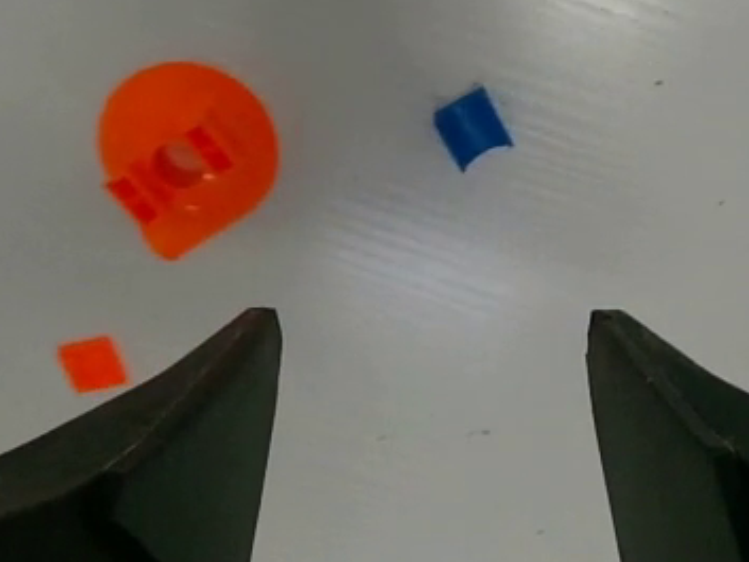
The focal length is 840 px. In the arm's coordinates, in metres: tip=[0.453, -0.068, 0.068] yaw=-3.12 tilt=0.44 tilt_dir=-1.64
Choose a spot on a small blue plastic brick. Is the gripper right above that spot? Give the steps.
Small blue plastic brick: pixel (469, 128)
Spot straight below the gripper: (419, 162)
Gap right in the picture: about 0.013 m
Gap up in the picture: about 0.011 m
Picture right, in the arm's axes = (cos(yaw), sin(yaw)) = (cos(-3.12), sin(-3.12)) = (-1.000, -0.022)
Picture up, in the arm's axes = (-sin(yaw), cos(yaw)) = (0.022, -1.000)
Move = gap right * picture right + gap up * picture up = 0.013 * (-1.000, -0.022) + 0.011 * (0.022, -1.000) = (-0.013, -0.011) m
Target = tip + move = (0.453, -0.068) + (-0.013, -0.011) = (0.440, -0.079) m
Length of the move = sqrt((-0.013)^2 + (-0.011)^2) = 0.017 m
Lined up (within 0.02 m)? 0.017 < 0.02, so yes
